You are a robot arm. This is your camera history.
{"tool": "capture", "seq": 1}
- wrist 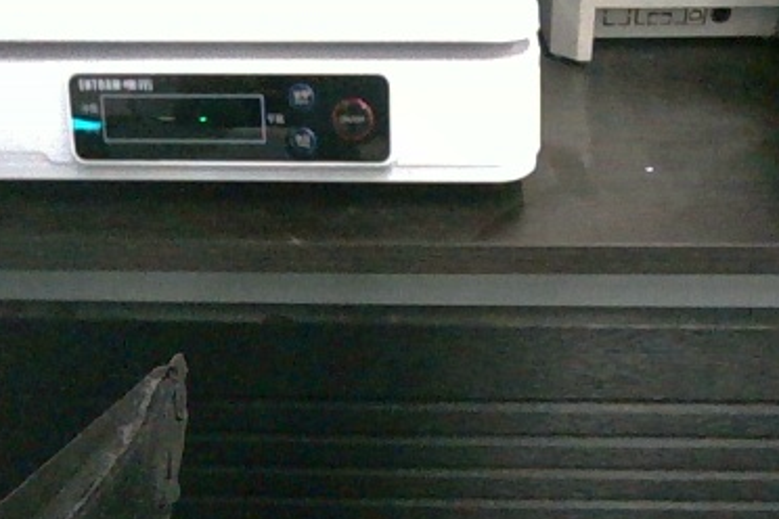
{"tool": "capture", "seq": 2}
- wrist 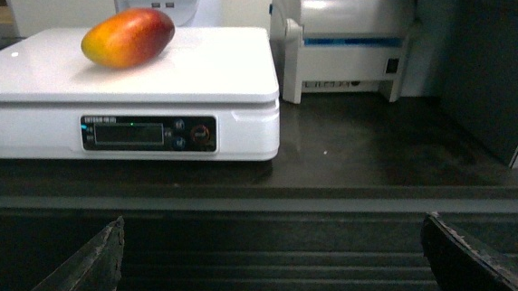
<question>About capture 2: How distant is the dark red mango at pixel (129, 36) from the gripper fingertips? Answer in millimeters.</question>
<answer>about 334 mm</answer>
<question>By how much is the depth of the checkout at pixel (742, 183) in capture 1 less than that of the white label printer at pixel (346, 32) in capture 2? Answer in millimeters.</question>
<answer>89 mm</answer>
